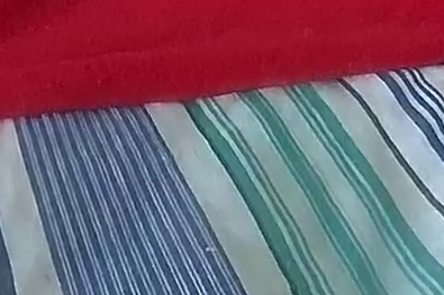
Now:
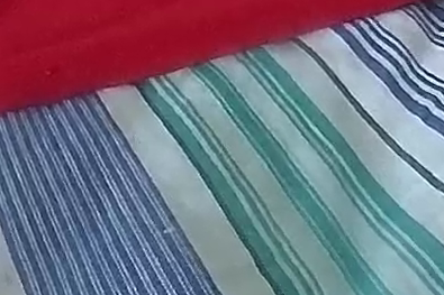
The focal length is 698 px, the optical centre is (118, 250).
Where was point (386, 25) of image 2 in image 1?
[430, 79]
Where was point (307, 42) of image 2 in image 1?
[354, 85]
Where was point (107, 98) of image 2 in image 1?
[155, 114]
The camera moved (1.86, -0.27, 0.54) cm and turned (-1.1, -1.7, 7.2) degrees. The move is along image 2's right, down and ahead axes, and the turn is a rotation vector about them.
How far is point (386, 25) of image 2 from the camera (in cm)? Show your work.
Same point in image 1: (430, 79)
Lens distortion: too large to triangulate
Estimated depth: about 22.7 cm
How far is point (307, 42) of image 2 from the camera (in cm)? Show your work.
Same point in image 1: (354, 85)
Lens distortion: too large to triangulate
Estimated depth: about 23.7 cm
